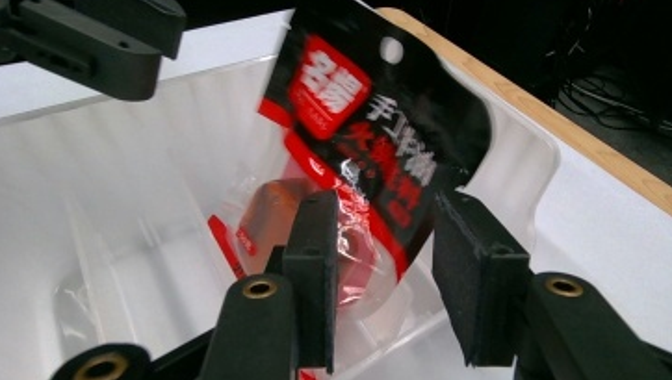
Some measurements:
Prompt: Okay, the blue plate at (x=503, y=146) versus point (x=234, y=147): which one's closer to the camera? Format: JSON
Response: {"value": null}

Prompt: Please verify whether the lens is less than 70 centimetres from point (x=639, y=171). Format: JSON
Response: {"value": true}

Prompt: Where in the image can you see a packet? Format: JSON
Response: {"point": [368, 130]}

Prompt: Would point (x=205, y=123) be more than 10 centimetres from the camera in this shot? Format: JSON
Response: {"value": true}

